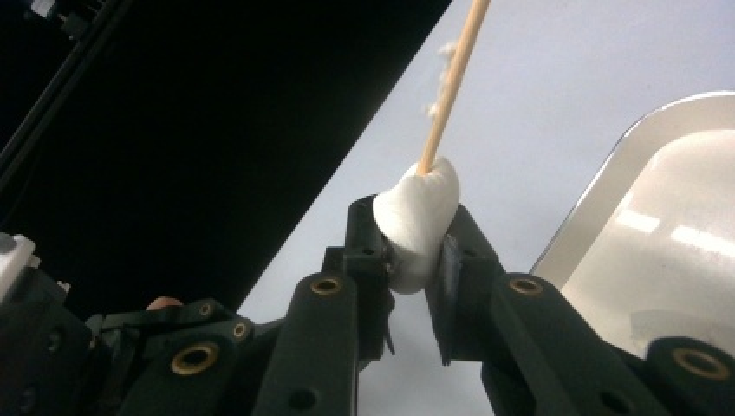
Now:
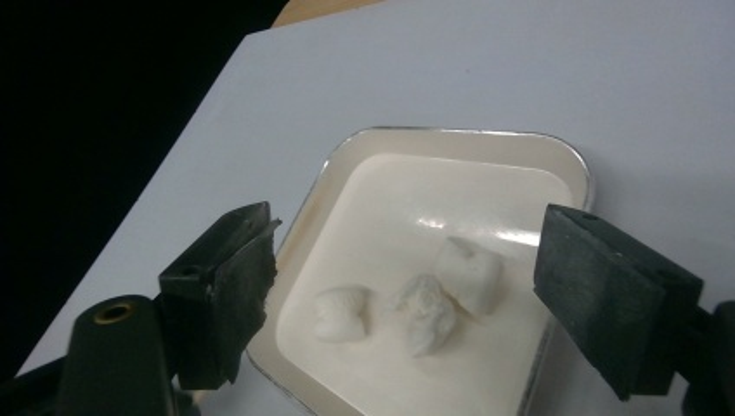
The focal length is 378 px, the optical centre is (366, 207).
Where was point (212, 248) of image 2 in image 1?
on the gripper
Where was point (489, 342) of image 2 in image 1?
out of view
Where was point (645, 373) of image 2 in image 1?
on the gripper
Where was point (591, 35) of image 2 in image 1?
out of view
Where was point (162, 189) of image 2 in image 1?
[367, 156]
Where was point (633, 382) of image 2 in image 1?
on the gripper
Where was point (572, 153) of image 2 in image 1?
out of view
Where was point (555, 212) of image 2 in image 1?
on the gripper
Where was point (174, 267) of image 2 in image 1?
on the gripper
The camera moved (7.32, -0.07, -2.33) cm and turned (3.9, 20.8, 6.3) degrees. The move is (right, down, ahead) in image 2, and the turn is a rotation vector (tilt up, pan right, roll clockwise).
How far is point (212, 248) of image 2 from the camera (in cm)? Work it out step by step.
In image 1: it moves with the camera, so can't triangulate
Depth ~ 7.4 cm
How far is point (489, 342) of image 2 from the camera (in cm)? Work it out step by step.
In image 1: out of view, so can't triangulate
Depth ~ 15.3 cm
